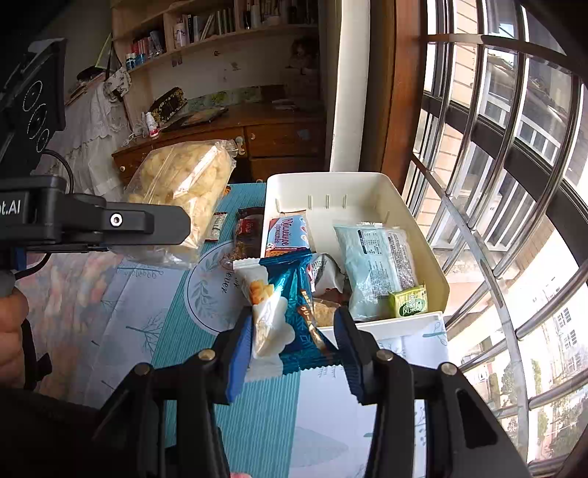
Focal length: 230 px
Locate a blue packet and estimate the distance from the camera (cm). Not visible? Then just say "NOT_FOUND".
[294, 316], 11 cm
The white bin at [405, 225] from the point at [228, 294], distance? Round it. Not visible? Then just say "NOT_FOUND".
Around 32 cm.
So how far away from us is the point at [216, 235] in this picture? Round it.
Around 44 cm.
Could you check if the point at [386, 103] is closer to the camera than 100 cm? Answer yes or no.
Yes.
